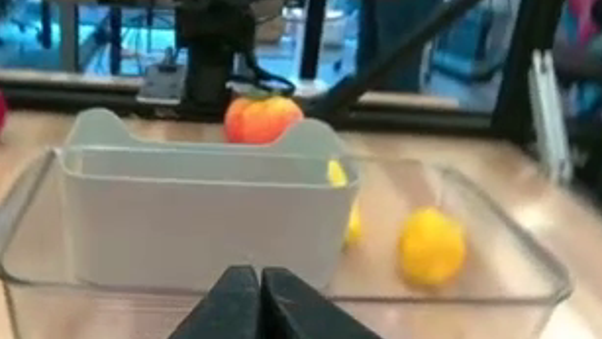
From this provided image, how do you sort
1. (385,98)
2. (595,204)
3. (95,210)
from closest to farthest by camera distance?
(95,210) < (595,204) < (385,98)

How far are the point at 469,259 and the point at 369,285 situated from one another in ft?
0.234

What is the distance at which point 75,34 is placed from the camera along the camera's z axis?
1924mm

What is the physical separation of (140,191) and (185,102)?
38.2 cm

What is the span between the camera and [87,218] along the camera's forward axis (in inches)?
14.76

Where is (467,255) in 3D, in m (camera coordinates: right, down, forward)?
(0.112, 0.060, 0.459)

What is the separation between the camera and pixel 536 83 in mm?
781

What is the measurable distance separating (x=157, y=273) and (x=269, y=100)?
274 millimetres

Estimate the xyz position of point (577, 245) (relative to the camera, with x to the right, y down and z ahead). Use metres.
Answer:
(0.220, 0.063, 0.554)

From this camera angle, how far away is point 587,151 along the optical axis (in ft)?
2.600

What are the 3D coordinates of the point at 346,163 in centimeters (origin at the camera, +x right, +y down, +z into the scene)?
(2.9, -0.4, 45.1)

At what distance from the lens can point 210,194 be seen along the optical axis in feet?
1.252

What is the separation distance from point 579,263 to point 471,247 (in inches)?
4.41

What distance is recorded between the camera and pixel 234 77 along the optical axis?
76.1cm

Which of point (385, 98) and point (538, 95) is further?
point (385, 98)

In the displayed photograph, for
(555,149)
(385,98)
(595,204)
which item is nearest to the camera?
(595,204)

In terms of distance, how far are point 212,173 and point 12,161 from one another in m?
0.208

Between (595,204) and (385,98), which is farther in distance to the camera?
(385,98)

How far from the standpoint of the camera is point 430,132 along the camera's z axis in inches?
31.57

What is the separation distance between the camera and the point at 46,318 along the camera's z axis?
231 millimetres

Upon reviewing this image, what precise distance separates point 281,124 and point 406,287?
231 millimetres

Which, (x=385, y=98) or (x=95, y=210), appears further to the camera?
(x=385, y=98)

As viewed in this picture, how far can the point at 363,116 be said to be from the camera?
31.07 inches
